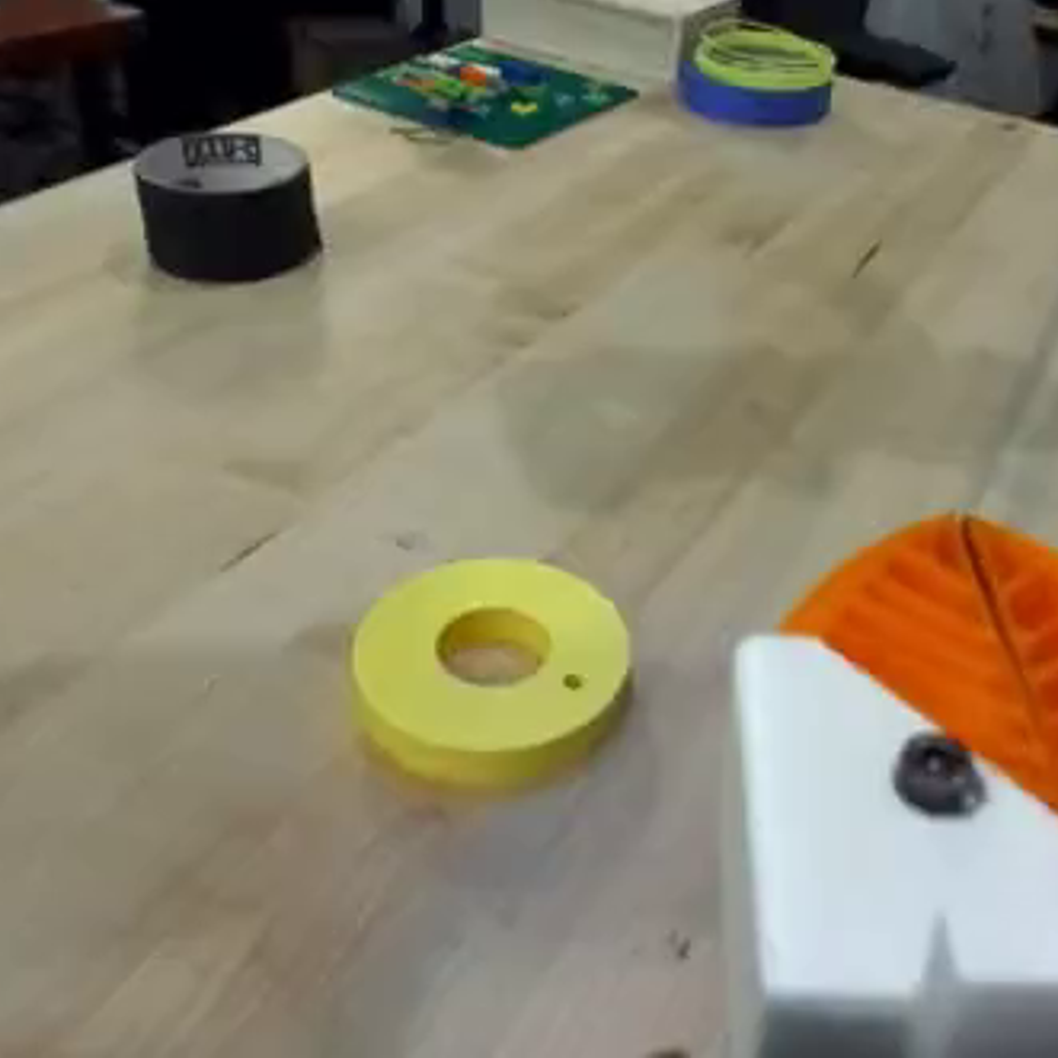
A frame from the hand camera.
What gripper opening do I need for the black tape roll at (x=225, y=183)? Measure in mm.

Maybe 80 mm.

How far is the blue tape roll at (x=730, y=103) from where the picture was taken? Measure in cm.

I'd estimate 84.4 cm.

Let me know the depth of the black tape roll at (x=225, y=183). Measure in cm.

The camera is 57.2 cm from the black tape roll at (x=225, y=183).

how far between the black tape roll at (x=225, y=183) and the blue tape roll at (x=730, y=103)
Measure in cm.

The distance is about 39.8 cm.

